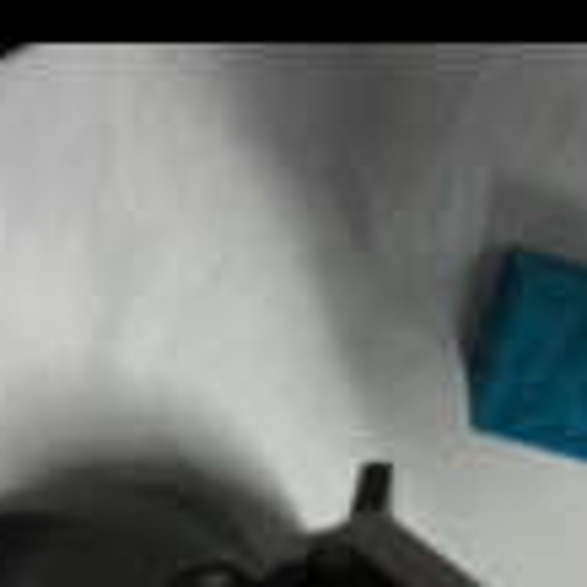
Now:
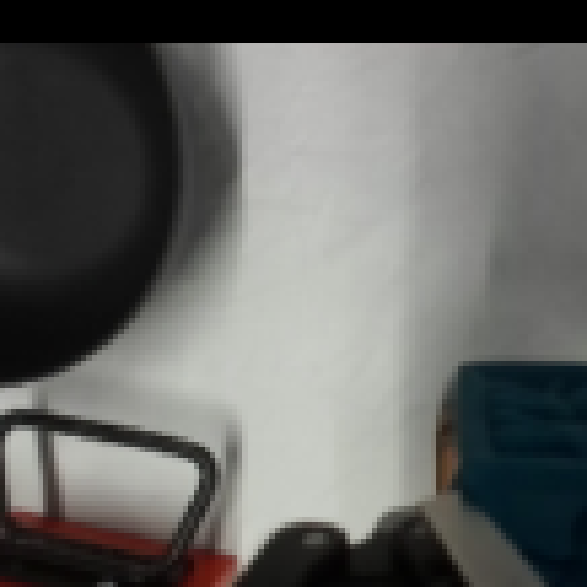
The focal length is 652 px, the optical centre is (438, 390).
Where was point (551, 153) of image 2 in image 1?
out of view
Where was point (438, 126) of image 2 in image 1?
[481, 434]
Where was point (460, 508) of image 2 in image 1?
on the gripper
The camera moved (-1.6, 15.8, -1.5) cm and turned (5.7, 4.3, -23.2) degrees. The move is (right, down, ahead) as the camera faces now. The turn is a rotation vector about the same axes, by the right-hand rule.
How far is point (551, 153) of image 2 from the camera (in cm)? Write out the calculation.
Same point in image 1: out of view, so can't triangulate
Depth ≈ 27.9 cm
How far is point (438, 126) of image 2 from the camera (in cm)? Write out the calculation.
Same point in image 1: (481, 434)
Lens distortion: small
Without the rotation = (481, 434) rotated by (-5.7, -4.3, 23.2) degrees = (399, 502)
Shift in y = 502 - 126 = 376 px
Pixels from centre = 502 - 390 = 112 px
Depth = (focal length · move down - pixels from centre · move ahead) / shift = (652 · 15.8 - 112 · (-1.5)) / 376 = (10301.6 - (-168)) / 376 = 10469.6 / 376 = 27.8 cm
